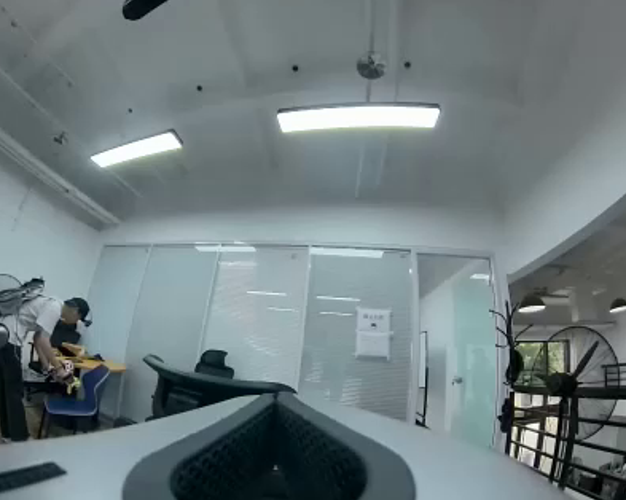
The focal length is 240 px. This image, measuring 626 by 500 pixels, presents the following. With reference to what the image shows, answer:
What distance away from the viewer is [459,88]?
179.2cm

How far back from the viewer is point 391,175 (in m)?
2.73

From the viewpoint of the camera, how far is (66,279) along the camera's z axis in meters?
2.19

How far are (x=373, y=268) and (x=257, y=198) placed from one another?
1.54 meters

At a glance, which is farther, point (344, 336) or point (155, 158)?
point (155, 158)

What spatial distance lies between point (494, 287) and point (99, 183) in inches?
207.83

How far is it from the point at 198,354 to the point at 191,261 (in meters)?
1.04

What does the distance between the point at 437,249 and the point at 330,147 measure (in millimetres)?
1526

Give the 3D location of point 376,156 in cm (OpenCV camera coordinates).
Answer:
(70.0, -101.7, 258.5)

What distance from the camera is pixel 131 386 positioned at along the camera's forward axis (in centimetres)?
193.2

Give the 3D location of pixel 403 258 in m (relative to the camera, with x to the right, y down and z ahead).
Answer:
(0.906, 0.075, 2.370)

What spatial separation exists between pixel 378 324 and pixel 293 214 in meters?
1.45

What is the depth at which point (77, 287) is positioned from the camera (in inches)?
91.59

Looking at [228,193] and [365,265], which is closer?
[365,265]

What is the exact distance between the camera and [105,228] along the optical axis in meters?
2.89

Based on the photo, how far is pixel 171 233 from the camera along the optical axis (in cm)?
271.2

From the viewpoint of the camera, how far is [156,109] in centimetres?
211.7

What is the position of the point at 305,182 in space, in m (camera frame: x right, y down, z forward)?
(-0.085, -0.799, 2.829)

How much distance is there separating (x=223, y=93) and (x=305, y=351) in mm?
2571

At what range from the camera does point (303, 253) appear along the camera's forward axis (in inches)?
96.59
